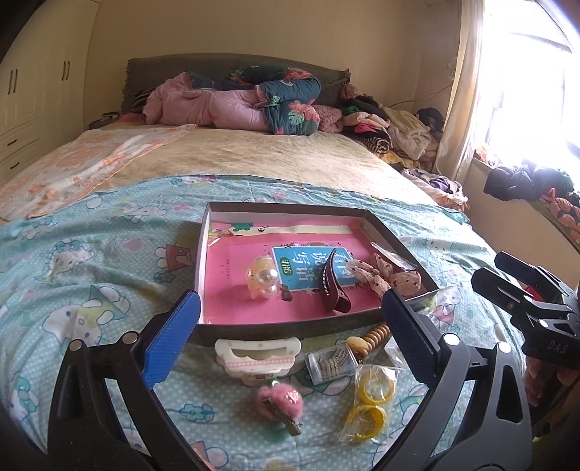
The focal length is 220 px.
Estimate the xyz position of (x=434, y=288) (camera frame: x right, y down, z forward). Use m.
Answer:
(0.203, 0.082, 0.258)

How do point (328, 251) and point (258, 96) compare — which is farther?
point (258, 96)

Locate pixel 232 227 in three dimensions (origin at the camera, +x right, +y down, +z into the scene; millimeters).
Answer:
(-93, -5, 355)

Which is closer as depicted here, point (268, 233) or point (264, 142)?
point (268, 233)

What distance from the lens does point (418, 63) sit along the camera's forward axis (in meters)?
1.79

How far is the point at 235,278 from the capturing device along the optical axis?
10.41 inches

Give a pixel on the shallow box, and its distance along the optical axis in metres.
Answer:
[283, 332], 0.187 metres

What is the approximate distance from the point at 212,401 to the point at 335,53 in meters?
2.58

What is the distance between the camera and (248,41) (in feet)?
5.08

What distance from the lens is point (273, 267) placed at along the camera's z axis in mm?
235

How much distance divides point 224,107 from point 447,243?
46.39 inches

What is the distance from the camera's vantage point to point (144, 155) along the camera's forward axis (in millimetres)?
583

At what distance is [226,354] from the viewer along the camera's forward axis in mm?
161

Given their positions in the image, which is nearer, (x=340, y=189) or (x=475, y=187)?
(x=340, y=189)

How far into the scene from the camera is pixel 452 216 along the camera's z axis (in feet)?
2.04

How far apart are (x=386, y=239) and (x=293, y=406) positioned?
1.028 ft

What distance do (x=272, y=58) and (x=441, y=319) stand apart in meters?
2.28

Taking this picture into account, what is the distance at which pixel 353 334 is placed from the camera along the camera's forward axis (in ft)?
0.73
